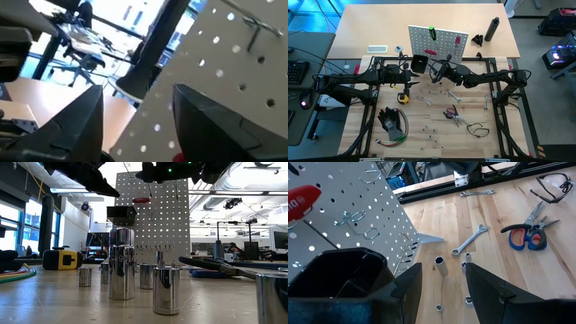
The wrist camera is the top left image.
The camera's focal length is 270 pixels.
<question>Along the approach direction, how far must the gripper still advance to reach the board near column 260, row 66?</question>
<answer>93 mm or so.</answer>
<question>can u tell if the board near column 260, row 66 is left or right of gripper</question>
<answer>That's right.</answer>
